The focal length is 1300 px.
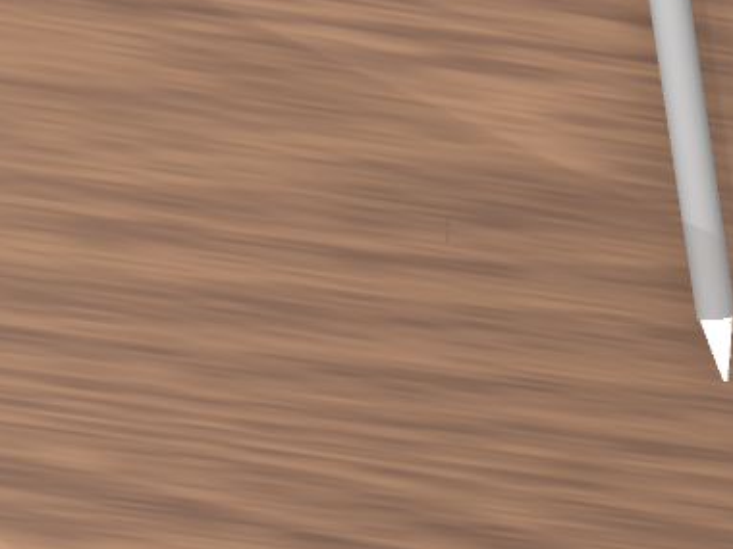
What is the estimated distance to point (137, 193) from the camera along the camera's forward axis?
31.7 centimetres

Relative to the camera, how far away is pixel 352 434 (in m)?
0.332

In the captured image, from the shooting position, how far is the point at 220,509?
329 millimetres

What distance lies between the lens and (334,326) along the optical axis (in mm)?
328

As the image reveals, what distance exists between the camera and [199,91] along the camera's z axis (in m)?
0.317

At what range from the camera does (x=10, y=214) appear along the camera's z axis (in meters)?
0.313

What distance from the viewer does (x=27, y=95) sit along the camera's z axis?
0.310m

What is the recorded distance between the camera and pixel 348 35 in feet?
1.055

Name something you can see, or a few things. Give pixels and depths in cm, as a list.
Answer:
- pen (685, 110): 32.8 cm
